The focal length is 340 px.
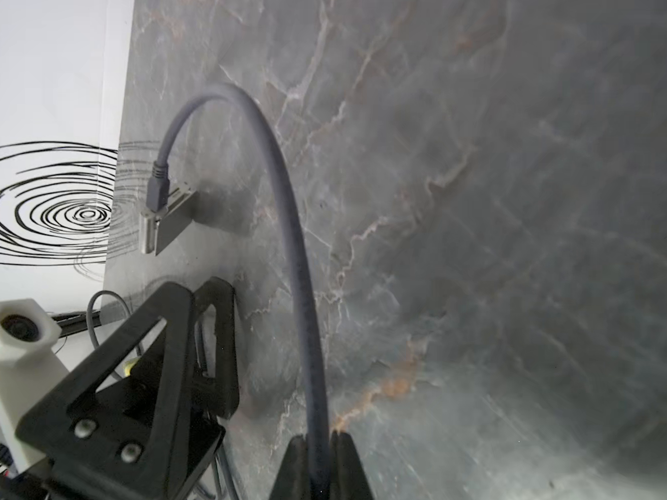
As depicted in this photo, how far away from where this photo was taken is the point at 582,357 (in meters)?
0.075

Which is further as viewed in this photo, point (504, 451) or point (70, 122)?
point (70, 122)

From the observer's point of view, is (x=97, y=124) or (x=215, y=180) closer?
(x=215, y=180)

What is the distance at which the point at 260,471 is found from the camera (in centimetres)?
21.8

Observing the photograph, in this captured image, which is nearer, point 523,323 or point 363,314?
point 523,323

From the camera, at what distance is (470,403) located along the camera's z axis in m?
0.096

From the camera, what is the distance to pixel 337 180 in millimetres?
119

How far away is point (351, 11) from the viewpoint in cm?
10.3

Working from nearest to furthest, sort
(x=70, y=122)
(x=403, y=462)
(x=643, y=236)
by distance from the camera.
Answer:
(x=643, y=236), (x=403, y=462), (x=70, y=122)

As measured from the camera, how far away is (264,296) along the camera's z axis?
17.3 cm

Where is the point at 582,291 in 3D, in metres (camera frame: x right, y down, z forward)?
(0.052, 0.008, 0.073)

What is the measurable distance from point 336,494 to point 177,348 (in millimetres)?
102

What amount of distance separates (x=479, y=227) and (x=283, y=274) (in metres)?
0.093

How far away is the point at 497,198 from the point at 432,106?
2.8 centimetres

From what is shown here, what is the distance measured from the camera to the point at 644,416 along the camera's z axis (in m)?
0.069

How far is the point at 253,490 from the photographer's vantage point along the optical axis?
0.235 metres

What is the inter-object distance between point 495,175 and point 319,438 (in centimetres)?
7.1

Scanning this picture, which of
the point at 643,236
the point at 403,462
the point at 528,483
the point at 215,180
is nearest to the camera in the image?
the point at 643,236

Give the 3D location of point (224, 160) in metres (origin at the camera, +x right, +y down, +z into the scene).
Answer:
(-0.058, -0.044, 0.177)

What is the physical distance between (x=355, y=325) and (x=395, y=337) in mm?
18

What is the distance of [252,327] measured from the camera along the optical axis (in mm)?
189

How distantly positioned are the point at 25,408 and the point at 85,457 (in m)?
0.060

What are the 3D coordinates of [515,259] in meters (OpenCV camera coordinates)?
(0.043, 0.002, 0.081)
